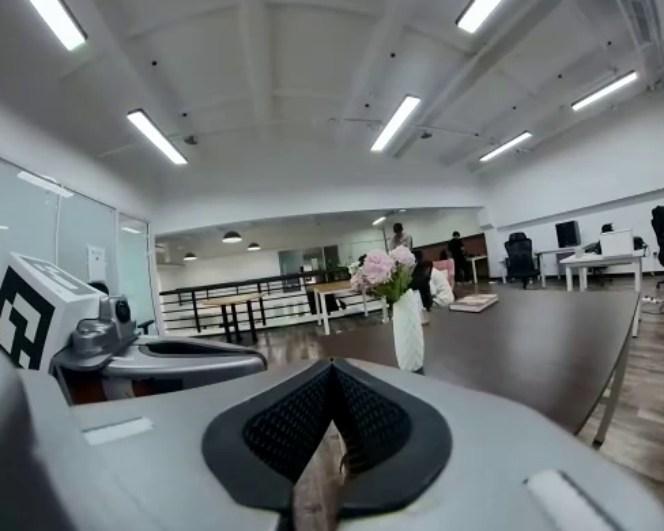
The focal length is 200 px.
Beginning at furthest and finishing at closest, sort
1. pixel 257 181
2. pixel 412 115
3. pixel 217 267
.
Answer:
pixel 217 267, pixel 257 181, pixel 412 115

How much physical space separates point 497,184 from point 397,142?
2.881 meters

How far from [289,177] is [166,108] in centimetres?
243.2

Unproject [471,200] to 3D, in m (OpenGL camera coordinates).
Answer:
(3.590, 1.636, -4.535)

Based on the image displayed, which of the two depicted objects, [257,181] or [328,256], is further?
[328,256]

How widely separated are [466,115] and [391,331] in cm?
420.2

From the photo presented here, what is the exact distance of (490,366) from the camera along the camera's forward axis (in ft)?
1.269

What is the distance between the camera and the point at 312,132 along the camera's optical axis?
3419mm

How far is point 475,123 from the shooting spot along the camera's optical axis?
2970 millimetres

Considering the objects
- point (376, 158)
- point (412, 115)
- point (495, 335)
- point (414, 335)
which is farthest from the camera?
point (376, 158)

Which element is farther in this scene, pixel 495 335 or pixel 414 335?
pixel 495 335

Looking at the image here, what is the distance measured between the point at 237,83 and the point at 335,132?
1.950m

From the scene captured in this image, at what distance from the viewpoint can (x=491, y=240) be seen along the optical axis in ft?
15.234

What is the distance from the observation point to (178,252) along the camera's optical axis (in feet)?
15.914

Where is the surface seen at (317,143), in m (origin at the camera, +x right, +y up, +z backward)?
(-0.294, 2.461, -3.762)

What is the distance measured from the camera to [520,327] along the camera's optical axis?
1.731ft

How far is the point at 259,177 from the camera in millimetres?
3694

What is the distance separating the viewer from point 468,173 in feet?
15.015

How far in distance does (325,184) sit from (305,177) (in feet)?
1.407

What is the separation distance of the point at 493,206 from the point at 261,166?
18.528 ft

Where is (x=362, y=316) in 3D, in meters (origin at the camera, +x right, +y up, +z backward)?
(0.594, -0.998, -3.933)

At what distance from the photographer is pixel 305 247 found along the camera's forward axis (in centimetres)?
511.8

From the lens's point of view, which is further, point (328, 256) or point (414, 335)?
point (328, 256)
